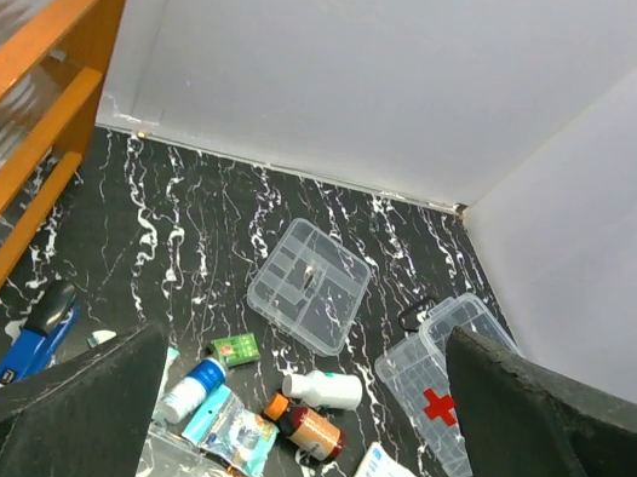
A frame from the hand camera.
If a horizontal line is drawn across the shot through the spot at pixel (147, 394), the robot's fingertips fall above it.
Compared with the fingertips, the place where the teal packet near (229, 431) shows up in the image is lower.
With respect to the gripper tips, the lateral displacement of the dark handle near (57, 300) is 9.9 inches to the left.
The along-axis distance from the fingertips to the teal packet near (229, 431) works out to 4.8 inches.
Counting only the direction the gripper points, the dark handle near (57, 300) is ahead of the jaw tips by 7.8 inches.
